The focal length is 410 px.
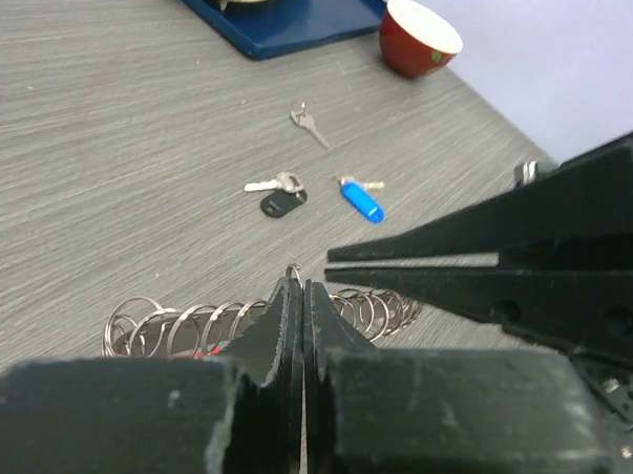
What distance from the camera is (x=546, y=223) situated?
0.117m

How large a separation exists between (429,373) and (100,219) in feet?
0.921

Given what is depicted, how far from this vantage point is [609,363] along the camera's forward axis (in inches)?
4.04

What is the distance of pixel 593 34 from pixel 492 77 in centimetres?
13.8

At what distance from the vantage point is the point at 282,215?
333 millimetres

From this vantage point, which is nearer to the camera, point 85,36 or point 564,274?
point 564,274

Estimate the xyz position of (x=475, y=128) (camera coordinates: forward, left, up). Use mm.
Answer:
(572, -220, 150)

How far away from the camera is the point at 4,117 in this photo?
283mm

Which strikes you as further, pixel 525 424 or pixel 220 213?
pixel 220 213

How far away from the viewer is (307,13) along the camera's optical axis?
0.562 metres

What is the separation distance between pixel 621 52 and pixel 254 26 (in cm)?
49.0

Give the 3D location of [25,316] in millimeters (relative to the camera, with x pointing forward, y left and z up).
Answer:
(218, 157, -43)

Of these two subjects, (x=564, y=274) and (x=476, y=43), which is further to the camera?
(x=476, y=43)

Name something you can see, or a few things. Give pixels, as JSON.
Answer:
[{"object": "keyring", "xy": [217, 324]}]

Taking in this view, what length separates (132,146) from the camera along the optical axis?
314 millimetres

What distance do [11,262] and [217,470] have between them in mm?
257

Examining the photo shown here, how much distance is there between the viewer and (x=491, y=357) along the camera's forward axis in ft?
0.114

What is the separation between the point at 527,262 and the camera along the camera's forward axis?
129 millimetres
